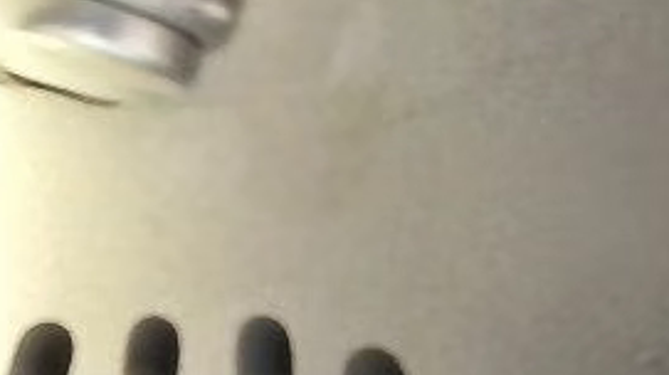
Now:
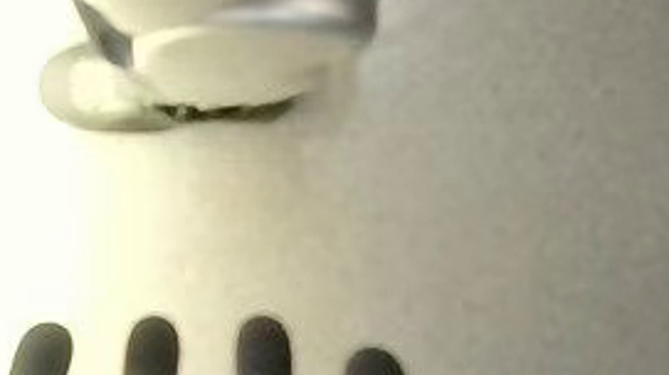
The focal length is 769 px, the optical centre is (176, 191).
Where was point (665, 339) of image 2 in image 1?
[445, 363]
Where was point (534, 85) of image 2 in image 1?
[355, 124]
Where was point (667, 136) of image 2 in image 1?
[467, 184]
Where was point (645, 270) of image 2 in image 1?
[434, 300]
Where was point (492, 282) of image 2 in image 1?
[298, 296]
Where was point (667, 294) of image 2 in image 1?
[451, 324]
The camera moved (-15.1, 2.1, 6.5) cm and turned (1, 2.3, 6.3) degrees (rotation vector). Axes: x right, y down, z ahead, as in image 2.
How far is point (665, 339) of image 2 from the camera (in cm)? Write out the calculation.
In image 1: (445, 363)
Lens distortion: too large to triangulate
Depth by eye: about 59.5 cm
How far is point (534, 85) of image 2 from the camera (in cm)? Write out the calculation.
In image 1: (355, 124)
Lens distortion: too large to triangulate
Depth by eye: about 59.4 cm
